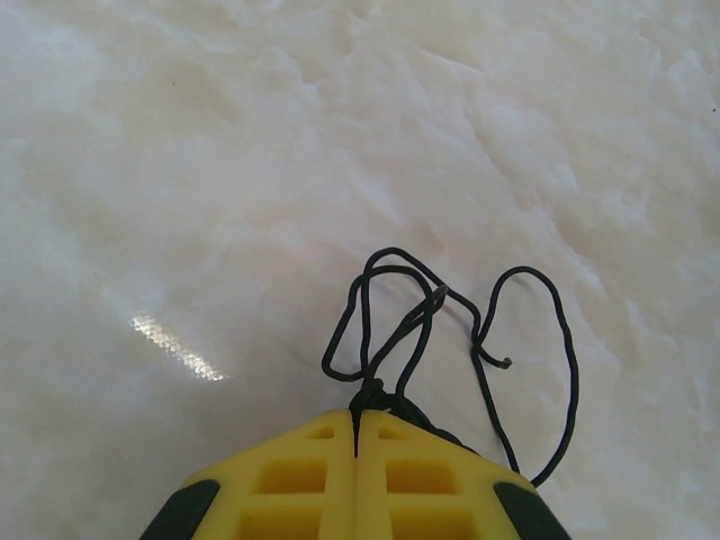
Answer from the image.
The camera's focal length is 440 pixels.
which nearer the point at (x=192, y=516) vs the point at (x=141, y=36): The point at (x=192, y=516)
the point at (x=228, y=415) camera range: 10.7 centimetres
sensor-to-point at (x=617, y=26) distance: 17.4 centimetres
the point at (x=426, y=163) distance from lens: 13.8 centimetres
Euclidean the point at (x=692, y=329)–the point at (x=617, y=26): 12.0 centimetres
the point at (x=692, y=329) depth: 14.2 centimetres
distance from the point at (x=141, y=36) to the point at (x=426, y=163): 9.4 centimetres
